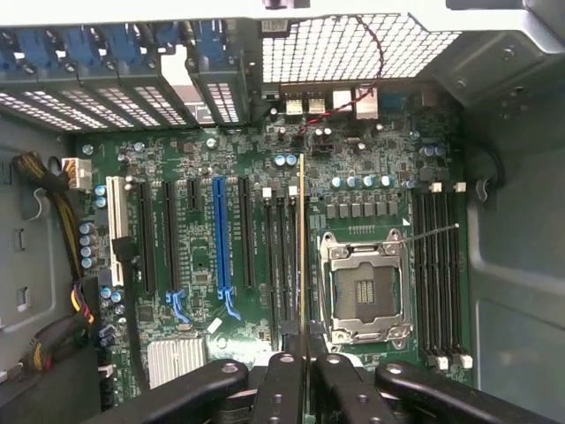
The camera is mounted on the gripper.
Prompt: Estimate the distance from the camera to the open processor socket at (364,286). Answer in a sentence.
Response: It's about 290 millimetres away.

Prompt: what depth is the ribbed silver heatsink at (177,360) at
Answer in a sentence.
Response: The camera is 279 millimetres from the ribbed silver heatsink at (177,360).

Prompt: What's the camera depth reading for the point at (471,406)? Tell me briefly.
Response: About 83 millimetres from the camera.

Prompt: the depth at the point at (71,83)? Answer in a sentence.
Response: It's 180 millimetres away.

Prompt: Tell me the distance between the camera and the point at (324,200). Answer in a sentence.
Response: The point at (324,200) sits about 291 millimetres away.

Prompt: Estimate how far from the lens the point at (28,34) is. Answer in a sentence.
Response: It's 158 millimetres away.

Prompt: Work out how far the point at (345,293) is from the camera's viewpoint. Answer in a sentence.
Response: That's 289 millimetres.

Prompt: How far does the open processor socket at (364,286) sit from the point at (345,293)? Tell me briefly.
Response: About 17 millimetres apart.

